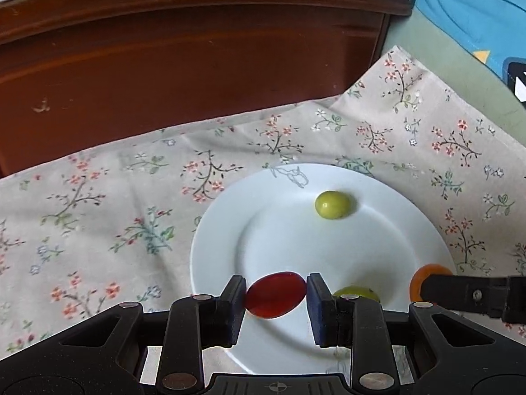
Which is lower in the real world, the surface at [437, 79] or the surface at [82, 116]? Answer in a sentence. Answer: The surface at [82, 116] is lower.
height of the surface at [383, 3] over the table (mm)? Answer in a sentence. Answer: It's 140 mm up.
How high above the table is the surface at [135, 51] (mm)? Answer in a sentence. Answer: Its height is 95 mm.
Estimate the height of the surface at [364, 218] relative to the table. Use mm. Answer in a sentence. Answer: Its height is 0 mm.
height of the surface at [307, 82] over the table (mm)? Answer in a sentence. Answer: It's 34 mm up.
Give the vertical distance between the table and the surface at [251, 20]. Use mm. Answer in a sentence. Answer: Its height is 111 mm.
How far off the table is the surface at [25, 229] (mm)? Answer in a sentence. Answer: It's 0 mm up.
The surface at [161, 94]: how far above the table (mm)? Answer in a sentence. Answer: Its height is 48 mm.
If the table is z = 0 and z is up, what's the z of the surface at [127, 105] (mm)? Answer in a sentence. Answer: Its height is 44 mm.
